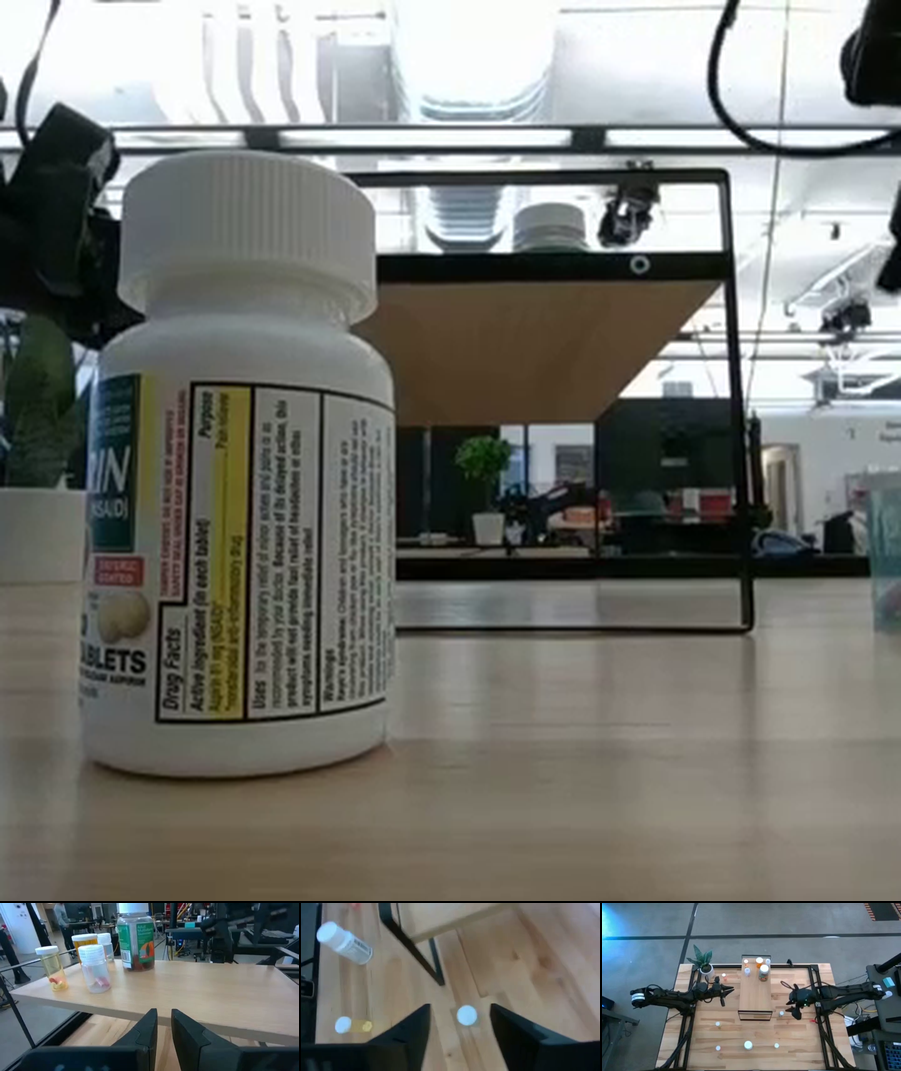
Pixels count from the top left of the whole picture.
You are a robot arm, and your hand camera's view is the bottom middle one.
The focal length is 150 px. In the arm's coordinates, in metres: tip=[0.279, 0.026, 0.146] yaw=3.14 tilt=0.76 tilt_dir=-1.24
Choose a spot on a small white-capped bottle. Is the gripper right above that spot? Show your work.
Small white-capped bottle: at (466, 1015)
Where the gripper would land: (482, 1027)
Gap right in the image: about -0.014 m
Gap up in the image: about 0.011 m
Image right, in the arm's axes = (cos(yaw), sin(yaw)) = (cos(3.14), sin(3.14)) = (-1.000, 0.002)
Image up, in the arm's axes = (-sin(yaw), cos(yaw)) = (-0.002, -1.000)
Move = gap right * image right + gap up * image up = -0.014 * (-1.000, 0.002) + 0.011 * (-0.002, -1.000) = (0.014, -0.011) m
Target = tip + move = (0.279, 0.026) + (0.014, -0.011) = (0.293, 0.015) m
Distance to move = sqrt(0.014^2 + (-0.011)^2) = 0.018 m
Lined up (within 0.02 m)? 0.018 < 0.02, so yes
